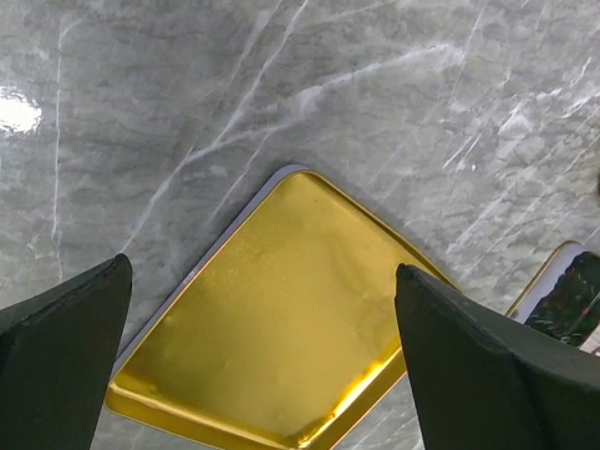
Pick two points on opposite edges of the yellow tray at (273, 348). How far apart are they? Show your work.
Actual span ≈ 17.9 cm
Edges: (198, 440), (381, 222)
Apparent span = √((381 − 198)² + (440 − 222)²) = 285 px
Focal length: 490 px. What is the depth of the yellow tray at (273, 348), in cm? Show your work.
Depth = focal length × actual span ÷ apparent span = 490 × 17.9 ÷ 285 = 30.8 cm
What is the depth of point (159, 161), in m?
0.230
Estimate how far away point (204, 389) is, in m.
0.304
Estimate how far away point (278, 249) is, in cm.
27.3
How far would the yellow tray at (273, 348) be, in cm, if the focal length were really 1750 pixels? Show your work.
Depth = focal length × actual span ÷ apparent span = 1750 × 17.9 ÷ 285 = 109.9 cm
